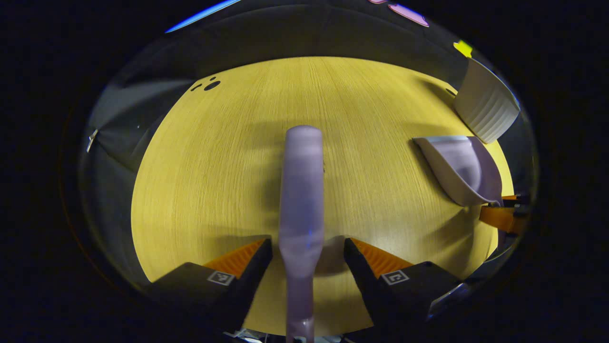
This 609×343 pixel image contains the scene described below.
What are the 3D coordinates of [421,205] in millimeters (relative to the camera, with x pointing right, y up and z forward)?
(169, -50, 169)

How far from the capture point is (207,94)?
1.046 feet

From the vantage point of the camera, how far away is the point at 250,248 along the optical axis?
0.12 metres

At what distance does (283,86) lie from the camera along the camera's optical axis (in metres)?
0.29

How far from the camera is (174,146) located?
242mm

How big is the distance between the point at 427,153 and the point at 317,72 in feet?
1.10

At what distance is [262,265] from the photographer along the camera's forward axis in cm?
11.2

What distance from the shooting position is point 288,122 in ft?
0.77

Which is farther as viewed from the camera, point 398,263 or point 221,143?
point 221,143

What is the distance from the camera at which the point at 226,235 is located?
0.17 meters

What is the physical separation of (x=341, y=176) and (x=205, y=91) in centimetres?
48.4

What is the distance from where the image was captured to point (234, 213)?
18.0 cm

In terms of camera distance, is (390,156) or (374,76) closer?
(390,156)

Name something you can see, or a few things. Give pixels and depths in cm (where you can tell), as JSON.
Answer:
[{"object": "dustpan", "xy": [464, 166]}, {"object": "yellow desktop", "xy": [214, 166], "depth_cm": 21.1}, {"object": "bin", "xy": [485, 107]}, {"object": "lilac small broom", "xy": [302, 190]}]

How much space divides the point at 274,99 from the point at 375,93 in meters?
0.22

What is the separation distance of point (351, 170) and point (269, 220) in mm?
128

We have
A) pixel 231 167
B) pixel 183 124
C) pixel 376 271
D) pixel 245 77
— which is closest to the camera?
pixel 376 271

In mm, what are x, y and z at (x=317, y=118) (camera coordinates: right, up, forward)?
(22, 106, 237)
